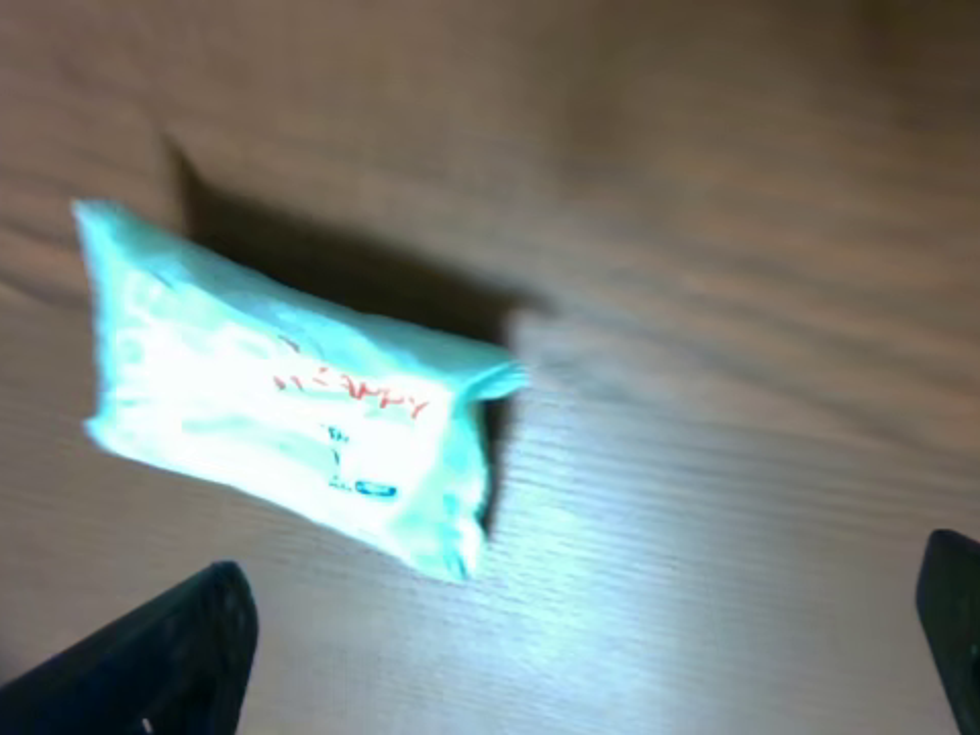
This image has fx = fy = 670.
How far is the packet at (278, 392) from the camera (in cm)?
17.5
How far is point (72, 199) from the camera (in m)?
0.190
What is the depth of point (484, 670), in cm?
22.5
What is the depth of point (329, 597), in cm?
22.3
